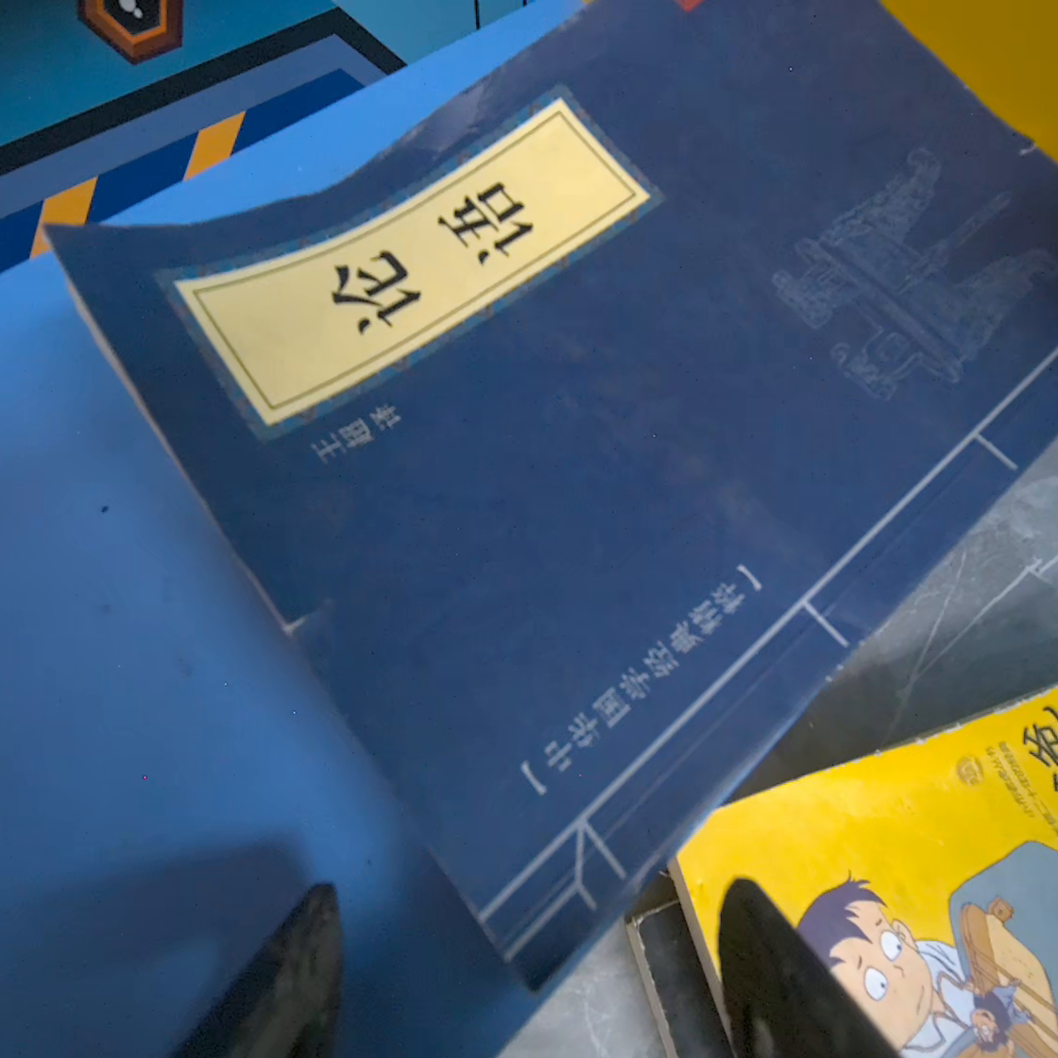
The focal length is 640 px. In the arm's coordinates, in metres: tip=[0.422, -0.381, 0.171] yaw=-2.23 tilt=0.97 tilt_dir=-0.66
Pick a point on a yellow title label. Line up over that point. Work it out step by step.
Yellow title label: pixel (407, 265)
Spot straight below the gripper: (529, 923)
Error right in the picture ≈ -0.024 m
Error up in the picture ≈ 0.106 m
Picture right, in the arm's axes = (cos(yaw), sin(yaw)) = (cos(-2.23), sin(-2.23)) = (-0.612, -0.790)
Picture up, in the arm's axes = (-sin(yaw), cos(yaw)) = (0.790, -0.612)
Move = error right × picture right + error up × picture up = -0.024 × (-0.612, -0.790) + 0.106 × (0.790, -0.612) = (0.098, -0.046) m
Target = tip + move = (0.422, -0.381) + (0.098, -0.046) = (0.520, -0.427) m
Length of the move = √(0.098² + (-0.046)²) = 0.108 m
Lined up already (within 0.02 m)? 0.108 ≥ 0.02, so no
